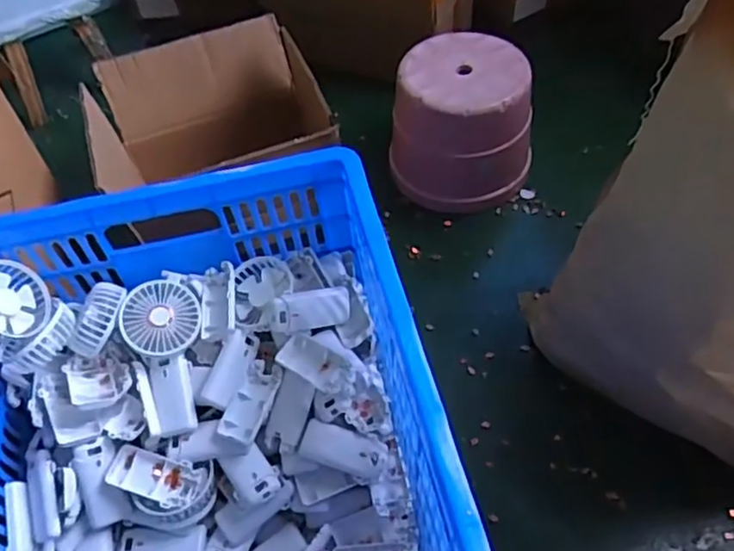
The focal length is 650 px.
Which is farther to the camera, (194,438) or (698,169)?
(194,438)

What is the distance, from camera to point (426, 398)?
53.2cm

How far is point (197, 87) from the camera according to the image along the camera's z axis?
1.085m

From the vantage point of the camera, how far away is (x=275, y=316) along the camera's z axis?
0.709 meters

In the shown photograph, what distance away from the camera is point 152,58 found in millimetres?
1046

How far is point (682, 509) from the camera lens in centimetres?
81.3

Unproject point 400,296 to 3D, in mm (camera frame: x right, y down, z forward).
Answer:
(30, 19, 580)

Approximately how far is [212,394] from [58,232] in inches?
9.37

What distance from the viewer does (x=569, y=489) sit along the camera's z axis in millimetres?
825

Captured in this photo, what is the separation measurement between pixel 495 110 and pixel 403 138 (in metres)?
0.158

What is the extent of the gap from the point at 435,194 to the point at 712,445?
52.6 centimetres

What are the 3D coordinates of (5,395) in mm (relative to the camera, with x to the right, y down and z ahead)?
(-395, 131, 710)

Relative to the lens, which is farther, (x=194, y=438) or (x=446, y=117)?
(x=446, y=117)

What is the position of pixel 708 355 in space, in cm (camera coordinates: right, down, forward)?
(33.3, 7.8, 63.3)

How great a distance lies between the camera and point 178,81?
3.521ft

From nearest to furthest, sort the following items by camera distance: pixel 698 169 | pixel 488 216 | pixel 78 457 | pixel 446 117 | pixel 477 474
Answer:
pixel 698 169 → pixel 78 457 → pixel 477 474 → pixel 446 117 → pixel 488 216

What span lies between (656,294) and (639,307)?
0.036m

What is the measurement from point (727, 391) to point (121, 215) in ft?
2.158

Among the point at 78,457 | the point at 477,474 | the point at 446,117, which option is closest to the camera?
the point at 78,457

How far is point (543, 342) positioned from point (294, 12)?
2.389 feet

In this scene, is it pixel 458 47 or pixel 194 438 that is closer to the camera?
pixel 194 438

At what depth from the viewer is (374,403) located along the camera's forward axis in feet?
2.346

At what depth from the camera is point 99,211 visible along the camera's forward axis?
689 mm
